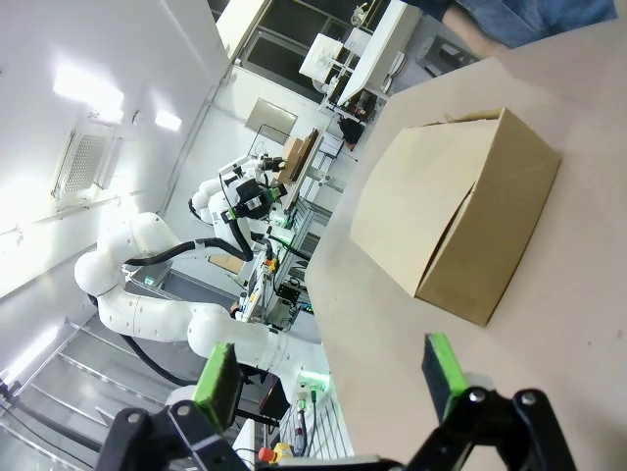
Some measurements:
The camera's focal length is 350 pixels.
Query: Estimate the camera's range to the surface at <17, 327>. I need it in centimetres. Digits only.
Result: 220.3
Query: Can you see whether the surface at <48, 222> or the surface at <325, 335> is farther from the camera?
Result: surface at <48, 222>
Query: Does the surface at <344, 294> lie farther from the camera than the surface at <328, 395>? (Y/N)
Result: N
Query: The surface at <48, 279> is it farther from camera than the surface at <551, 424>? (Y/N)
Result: Y
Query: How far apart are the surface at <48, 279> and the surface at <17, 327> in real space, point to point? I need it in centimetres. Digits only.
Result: 55.1
